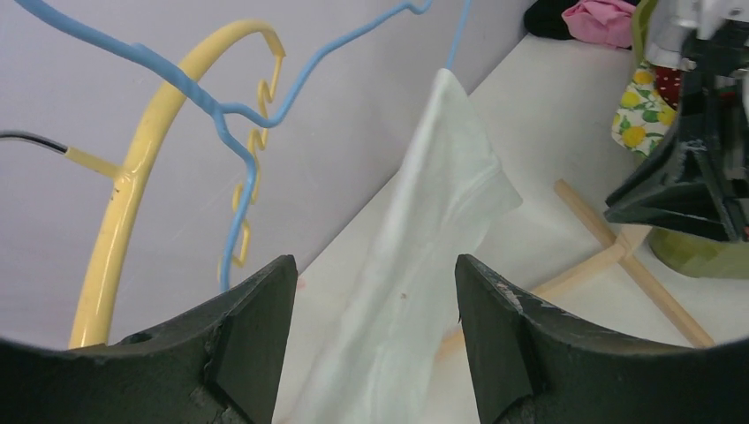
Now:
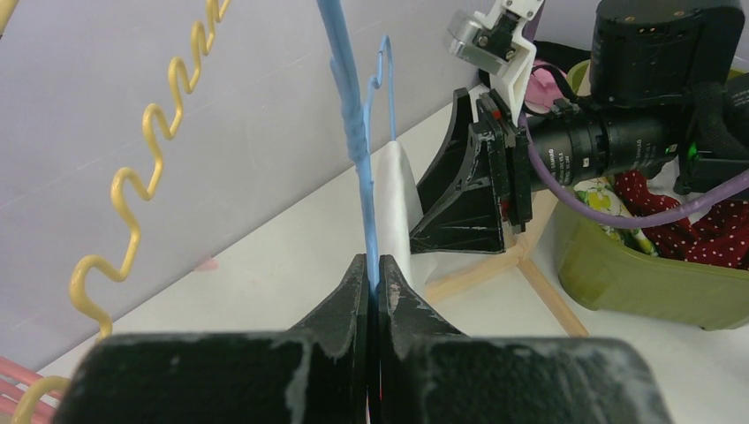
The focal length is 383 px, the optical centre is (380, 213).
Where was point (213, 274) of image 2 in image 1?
[302, 292]
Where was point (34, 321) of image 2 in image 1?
hidden
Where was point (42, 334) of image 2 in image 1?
hidden
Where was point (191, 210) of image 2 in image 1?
[270, 244]
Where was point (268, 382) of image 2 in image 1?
on the gripper
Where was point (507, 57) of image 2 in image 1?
moved
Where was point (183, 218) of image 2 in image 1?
[265, 252]
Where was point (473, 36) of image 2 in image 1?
moved
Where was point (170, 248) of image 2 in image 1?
hidden
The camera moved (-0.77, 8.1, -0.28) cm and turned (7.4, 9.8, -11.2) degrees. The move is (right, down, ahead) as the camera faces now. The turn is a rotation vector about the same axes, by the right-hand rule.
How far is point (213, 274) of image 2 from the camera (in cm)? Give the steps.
In image 1: (302, 292)
Lens distortion: small
Corrected for the turn = (302, 292) rotated by (-7.4, -9.8, 11.2) degrees = (206, 326)
Parallax in y = 326 - 274 = 52 px
Pixels from centre = 326 - 213 = 113 px
Depth = (focal length * move down - pixels from centre * move ahead) / parallax = (383 * 8.1 - 113 * (-0.28)) / 52 = (3102.3 - (-31.64)) / 52 = 3133.94 / 52 = 60.3 cm
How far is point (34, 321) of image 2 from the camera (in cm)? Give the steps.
In image 1: hidden, so can't triangulate
Estimated depth: about 47.8 cm
